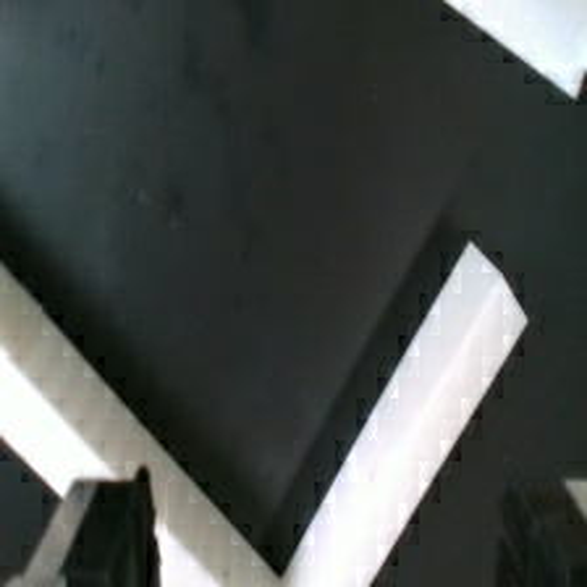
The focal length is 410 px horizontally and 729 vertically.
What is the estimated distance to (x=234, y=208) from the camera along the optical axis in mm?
197

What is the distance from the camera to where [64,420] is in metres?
0.18

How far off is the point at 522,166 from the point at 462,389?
70 millimetres

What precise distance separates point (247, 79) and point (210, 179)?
0.102 feet

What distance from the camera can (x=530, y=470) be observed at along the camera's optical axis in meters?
0.24

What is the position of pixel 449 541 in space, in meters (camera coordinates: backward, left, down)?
(-0.249, -0.091, 0.085)

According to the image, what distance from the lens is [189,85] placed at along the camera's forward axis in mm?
184

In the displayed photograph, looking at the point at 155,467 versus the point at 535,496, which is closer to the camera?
the point at 535,496

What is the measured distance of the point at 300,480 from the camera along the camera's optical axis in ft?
0.76

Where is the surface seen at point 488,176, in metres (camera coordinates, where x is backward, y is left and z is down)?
(-0.206, -0.095, -0.031)

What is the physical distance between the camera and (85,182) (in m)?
0.19

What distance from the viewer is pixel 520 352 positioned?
22.8cm

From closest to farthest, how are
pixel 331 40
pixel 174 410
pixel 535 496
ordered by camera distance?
pixel 535 496
pixel 331 40
pixel 174 410

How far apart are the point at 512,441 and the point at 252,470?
0.488 feet

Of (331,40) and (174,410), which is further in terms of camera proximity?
(174,410)

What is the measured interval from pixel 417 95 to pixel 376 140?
0.02m

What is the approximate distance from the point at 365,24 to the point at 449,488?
6.08 inches

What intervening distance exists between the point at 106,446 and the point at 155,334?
0.121 feet

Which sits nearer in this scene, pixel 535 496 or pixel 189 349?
pixel 535 496

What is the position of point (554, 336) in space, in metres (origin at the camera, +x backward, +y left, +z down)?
(-0.228, -0.141, 0.015)

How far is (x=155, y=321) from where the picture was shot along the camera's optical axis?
205mm

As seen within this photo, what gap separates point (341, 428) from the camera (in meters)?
0.23

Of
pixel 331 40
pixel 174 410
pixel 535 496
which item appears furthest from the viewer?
pixel 174 410
